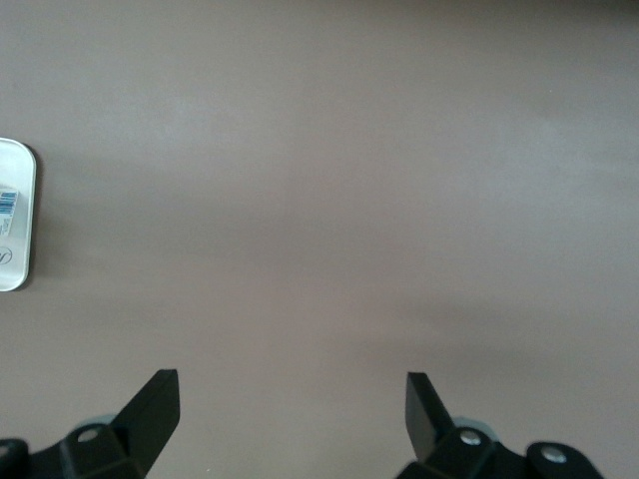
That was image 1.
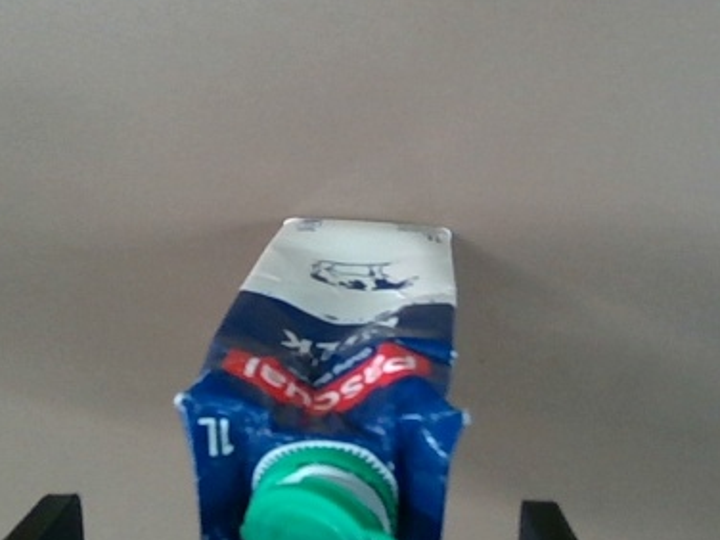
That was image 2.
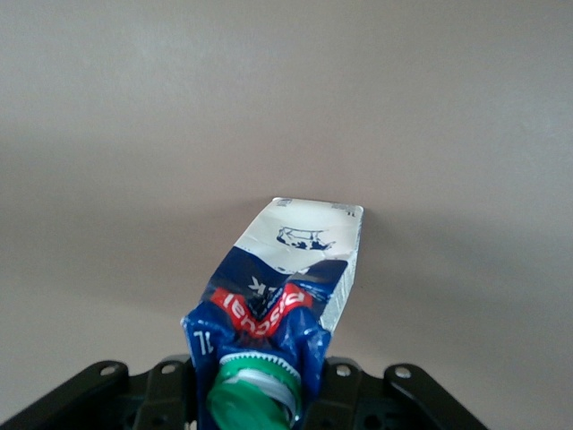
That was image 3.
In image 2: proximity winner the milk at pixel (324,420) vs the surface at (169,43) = milk at pixel (324,420)
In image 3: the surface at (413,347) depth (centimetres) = 32.2
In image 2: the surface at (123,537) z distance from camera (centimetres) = 38.7
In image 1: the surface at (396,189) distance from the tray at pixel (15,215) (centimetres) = 55.2
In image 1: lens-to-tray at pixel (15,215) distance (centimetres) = 55.0
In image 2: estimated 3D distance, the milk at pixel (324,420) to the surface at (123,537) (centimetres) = 27.3
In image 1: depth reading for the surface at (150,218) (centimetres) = 56.4
